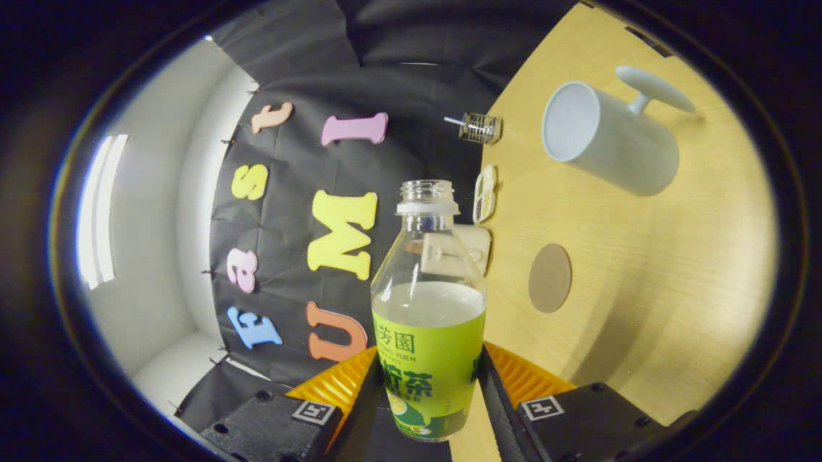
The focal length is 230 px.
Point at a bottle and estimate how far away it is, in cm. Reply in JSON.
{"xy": [429, 310], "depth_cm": 10.3}
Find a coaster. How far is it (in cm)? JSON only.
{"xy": [551, 278], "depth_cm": 30.3}
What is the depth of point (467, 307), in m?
0.11
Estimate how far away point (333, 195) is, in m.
0.82
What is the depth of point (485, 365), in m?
0.11
